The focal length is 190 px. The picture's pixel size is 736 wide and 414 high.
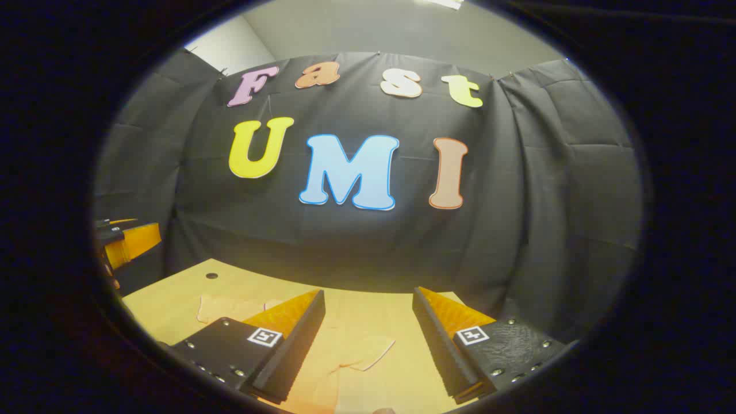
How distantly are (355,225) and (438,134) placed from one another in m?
0.51

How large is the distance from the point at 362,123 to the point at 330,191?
326mm

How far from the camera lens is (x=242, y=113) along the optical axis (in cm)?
65.4

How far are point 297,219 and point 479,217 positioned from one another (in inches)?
26.92

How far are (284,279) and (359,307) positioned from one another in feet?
1.06

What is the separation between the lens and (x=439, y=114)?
0.63 m

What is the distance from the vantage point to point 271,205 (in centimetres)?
63.3

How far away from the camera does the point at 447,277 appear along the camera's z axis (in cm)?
64.8

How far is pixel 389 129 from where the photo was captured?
636 millimetres

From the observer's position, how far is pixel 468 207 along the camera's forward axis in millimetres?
628

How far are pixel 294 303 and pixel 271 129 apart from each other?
31.91 inches

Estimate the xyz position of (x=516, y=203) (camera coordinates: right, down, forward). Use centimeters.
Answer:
(62.9, -4.1, 59.7)

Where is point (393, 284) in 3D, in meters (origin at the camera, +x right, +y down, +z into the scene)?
(0.095, 0.314, 0.644)

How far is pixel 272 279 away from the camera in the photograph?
60.9 centimetres

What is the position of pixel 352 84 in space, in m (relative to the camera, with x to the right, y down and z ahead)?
(-0.072, -0.654, 0.647)

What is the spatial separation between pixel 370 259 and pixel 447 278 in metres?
0.33

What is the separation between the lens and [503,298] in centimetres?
60.8

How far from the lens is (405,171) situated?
2.071ft
